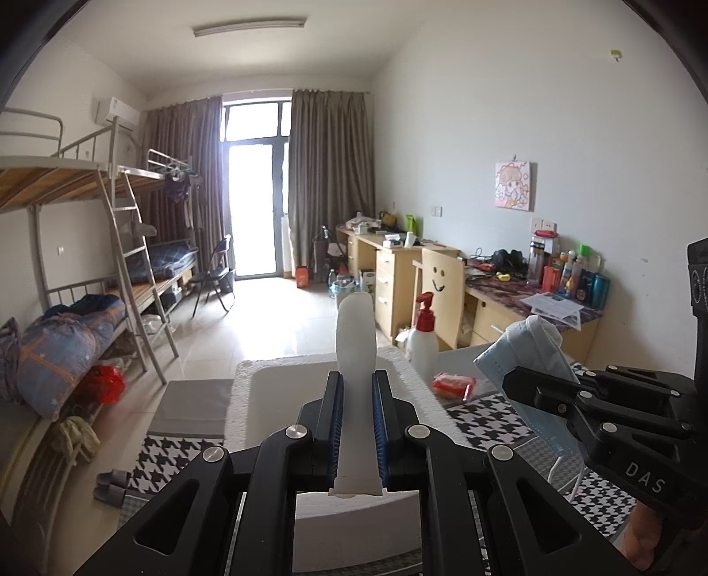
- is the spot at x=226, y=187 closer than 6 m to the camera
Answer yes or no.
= Yes
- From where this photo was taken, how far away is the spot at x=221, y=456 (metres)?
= 0.06
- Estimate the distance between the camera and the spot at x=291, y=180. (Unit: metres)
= 3.28
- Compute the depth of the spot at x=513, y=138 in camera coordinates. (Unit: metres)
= 1.21
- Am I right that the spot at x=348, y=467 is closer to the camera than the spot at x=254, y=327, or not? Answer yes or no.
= Yes
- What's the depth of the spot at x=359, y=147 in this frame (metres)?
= 3.34
